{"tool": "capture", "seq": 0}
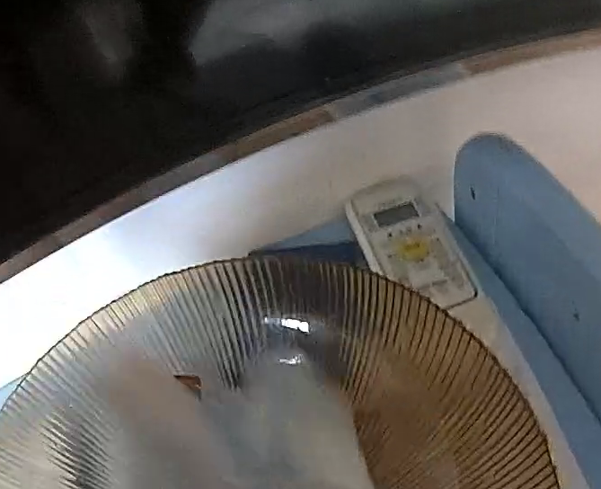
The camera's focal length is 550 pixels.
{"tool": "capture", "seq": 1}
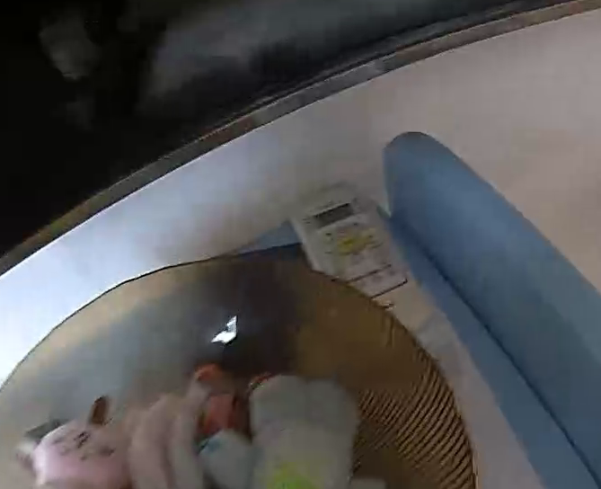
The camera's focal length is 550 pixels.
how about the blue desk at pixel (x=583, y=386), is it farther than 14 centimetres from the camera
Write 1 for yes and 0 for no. 1
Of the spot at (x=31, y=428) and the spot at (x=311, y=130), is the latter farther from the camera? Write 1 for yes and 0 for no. 1
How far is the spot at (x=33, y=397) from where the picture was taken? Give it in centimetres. 28.2 centimetres
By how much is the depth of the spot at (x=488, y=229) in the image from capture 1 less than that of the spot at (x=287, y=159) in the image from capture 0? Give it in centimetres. 5.7 centimetres
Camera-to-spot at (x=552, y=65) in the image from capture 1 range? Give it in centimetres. 40.6 centimetres
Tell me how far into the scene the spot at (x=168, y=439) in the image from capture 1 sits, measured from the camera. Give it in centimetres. 23.8 centimetres
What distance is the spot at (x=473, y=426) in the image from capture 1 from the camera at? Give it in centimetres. 27.2 centimetres
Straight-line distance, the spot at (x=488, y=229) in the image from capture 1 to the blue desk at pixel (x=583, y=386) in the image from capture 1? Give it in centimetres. 8.9 centimetres
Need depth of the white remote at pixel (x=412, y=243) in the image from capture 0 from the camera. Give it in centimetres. 33.1 centimetres
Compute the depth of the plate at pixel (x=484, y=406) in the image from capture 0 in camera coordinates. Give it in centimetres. 21.9 centimetres
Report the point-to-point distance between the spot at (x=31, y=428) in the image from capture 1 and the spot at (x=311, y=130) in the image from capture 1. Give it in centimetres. 25.0 centimetres
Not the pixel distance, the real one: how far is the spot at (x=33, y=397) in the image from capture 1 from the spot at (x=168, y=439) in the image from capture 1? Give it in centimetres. 10.2 centimetres
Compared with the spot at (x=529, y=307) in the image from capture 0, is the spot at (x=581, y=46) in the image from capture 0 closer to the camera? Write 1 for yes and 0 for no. 1
